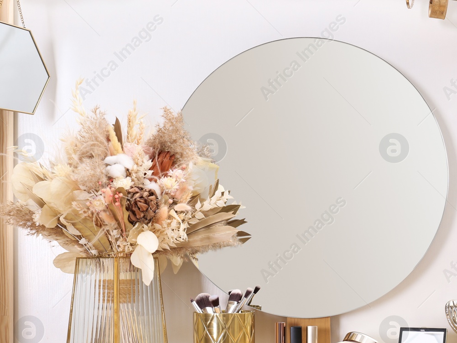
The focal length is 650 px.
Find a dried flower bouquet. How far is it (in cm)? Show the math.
Position in the image: (127, 195)
Opposite edges: (13, 184), (238, 206)
Apparent size = sqrt((238 - 13)^2 + (206 - 184)^2) = 226 px
Physical size: about 35.9 cm
Distance = focal length * physical size / apparent size = 650 * 35.9 / 226 = 103.3 cm
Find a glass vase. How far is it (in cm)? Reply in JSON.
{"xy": [116, 320], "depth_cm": 104.1}
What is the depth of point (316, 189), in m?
1.219
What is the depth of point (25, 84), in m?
1.186
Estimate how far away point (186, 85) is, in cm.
123.3
